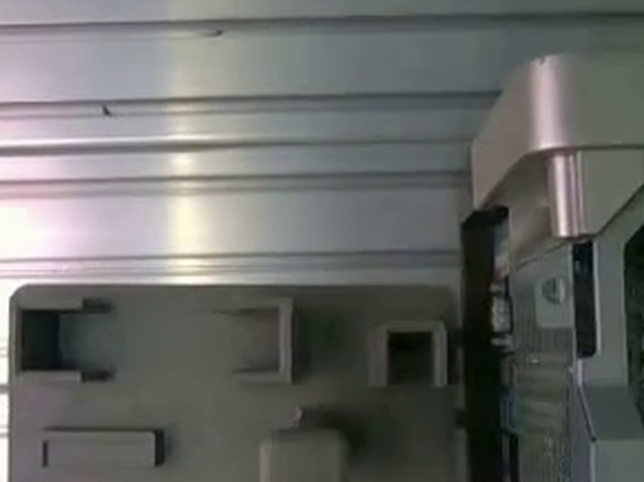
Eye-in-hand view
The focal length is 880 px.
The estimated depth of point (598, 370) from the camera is 275 millimetres.
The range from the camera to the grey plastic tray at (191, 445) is 420 millimetres.
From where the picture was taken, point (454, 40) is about 450 millimetres away.
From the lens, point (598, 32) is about 450 millimetres away.
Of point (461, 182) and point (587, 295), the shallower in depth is point (587, 295).
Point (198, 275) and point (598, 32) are 236 millimetres apart.
